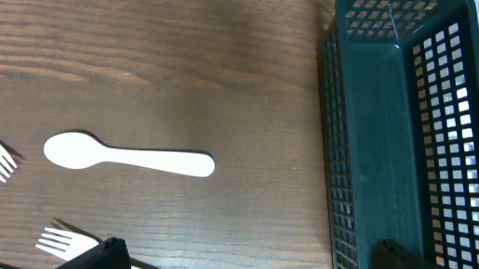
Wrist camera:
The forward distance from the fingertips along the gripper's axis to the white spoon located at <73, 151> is 18 cm.
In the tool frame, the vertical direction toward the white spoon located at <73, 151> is down.
